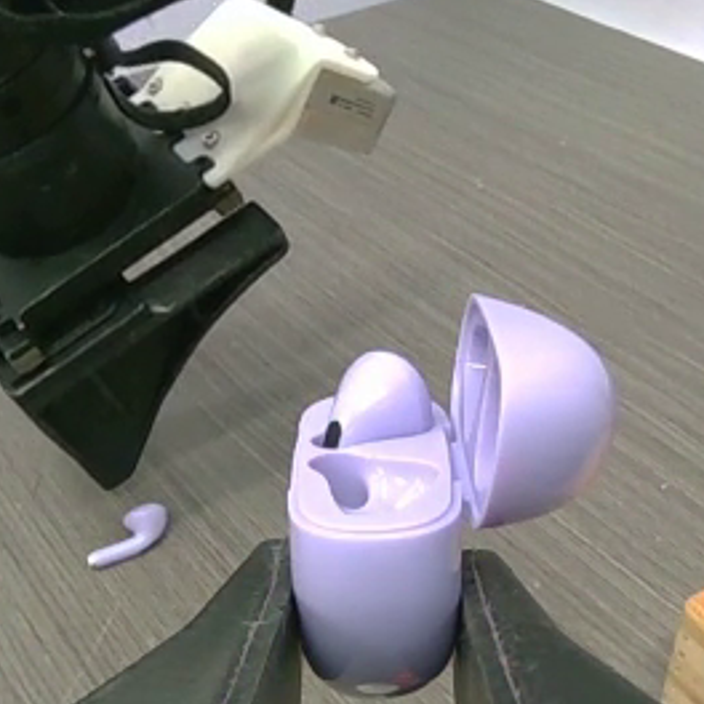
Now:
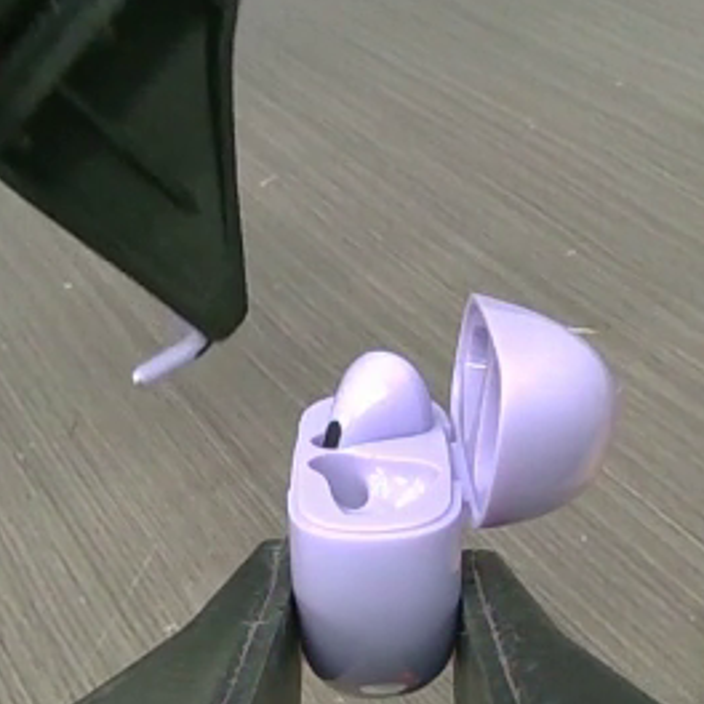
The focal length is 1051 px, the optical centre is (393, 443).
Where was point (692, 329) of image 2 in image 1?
[636, 379]
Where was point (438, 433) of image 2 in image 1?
moved
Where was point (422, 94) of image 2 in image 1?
[373, 156]
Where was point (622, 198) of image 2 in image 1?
[568, 254]
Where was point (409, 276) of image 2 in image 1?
[363, 332]
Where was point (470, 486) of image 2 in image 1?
moved
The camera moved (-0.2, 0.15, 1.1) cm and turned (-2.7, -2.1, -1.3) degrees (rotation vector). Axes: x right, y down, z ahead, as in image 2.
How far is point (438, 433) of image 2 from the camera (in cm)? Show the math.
Same point in image 1: it moved, so can't triangulate
Depth ≈ 13.4 cm
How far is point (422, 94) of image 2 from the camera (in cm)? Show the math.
Same point in image 1: (373, 156)
Lens distortion: small
Without the rotation = (373, 156) rotated by (2.7, 2.1, 1.3) degrees = (419, 102)
Shift in y = 102 - 94 = 8 px, too small to triangulate
Depth ≈ 58.8 cm
